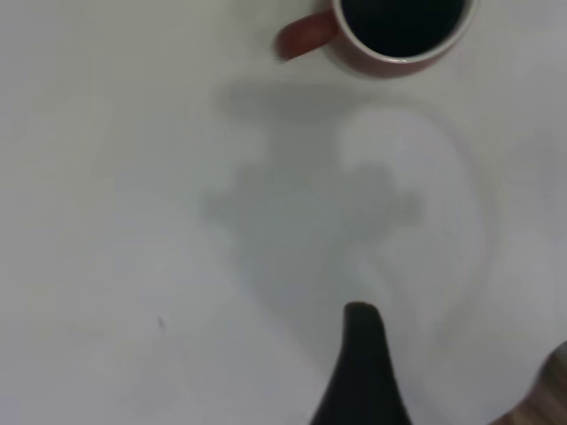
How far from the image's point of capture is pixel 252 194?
42.4 centimetres

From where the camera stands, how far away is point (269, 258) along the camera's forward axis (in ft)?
1.42

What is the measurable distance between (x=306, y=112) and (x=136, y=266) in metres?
0.18

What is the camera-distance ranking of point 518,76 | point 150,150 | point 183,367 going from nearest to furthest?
1. point 518,76
2. point 150,150
3. point 183,367

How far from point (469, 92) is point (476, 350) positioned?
0.20m

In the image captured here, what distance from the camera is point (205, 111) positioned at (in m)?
0.41

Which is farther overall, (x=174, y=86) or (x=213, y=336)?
(x=213, y=336)

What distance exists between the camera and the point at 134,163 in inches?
16.80

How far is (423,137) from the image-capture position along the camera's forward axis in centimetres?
40.6

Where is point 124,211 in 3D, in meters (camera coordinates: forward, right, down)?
(0.435, -0.132, -0.006)

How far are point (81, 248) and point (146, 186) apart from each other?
0.250 ft

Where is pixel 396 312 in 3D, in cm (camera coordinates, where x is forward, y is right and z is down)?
(43.5, 8.5, 7.6)

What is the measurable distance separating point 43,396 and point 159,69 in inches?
11.72

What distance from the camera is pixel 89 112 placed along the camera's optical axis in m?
0.42

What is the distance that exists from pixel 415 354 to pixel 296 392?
10.4 centimetres

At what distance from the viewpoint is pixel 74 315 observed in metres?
0.46

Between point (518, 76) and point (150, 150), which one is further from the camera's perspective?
point (150, 150)

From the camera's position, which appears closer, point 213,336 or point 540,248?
point 540,248

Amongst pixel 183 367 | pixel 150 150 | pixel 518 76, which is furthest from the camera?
pixel 183 367

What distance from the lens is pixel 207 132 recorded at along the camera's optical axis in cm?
41.8

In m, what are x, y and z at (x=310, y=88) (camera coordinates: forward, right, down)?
(0.405, 0.016, -0.097)

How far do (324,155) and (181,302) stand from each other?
168 millimetres

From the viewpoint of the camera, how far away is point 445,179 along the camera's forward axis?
41.1 cm
